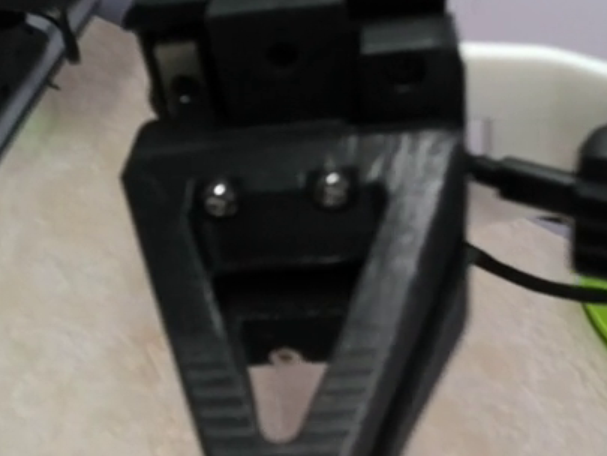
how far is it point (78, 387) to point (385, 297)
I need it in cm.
27.3 centimetres
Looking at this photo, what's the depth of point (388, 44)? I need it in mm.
134 millimetres
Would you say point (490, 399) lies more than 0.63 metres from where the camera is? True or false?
False
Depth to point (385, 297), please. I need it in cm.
12.2 centimetres
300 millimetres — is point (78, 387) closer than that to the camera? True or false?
False
